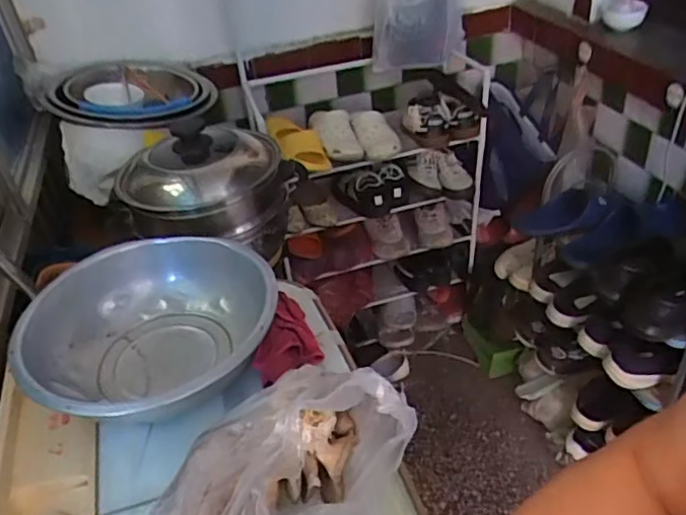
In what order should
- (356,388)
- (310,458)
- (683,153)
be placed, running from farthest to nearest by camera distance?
(683,153) → (310,458) → (356,388)

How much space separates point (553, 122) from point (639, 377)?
0.769 metres

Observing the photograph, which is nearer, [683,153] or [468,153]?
[683,153]

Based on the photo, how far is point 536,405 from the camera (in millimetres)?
1748

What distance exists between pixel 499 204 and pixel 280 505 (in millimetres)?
1352

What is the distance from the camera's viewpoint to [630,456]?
406mm

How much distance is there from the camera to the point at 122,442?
2.337ft

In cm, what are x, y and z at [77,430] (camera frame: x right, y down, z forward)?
(-32.7, 21.3, 73.1)

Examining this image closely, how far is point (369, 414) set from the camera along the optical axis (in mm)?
598

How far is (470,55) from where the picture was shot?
1.734 metres

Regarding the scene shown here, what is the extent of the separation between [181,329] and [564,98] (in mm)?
1303

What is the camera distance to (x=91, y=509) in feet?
2.174

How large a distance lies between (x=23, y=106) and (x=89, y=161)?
0.345m

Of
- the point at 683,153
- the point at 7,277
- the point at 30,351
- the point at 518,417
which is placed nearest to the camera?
the point at 30,351

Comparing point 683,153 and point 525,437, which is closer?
point 683,153

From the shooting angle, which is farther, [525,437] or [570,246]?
[525,437]

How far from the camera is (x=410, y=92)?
1783mm

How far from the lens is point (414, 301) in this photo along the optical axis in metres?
2.044

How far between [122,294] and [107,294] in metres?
0.021

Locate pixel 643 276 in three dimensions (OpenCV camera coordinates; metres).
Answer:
(0.615, 0.038, 1.213)

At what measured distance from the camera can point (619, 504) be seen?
0.386 m

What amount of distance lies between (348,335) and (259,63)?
95.2cm

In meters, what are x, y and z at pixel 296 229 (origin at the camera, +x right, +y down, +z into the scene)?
(-0.133, -0.081, 1.714)
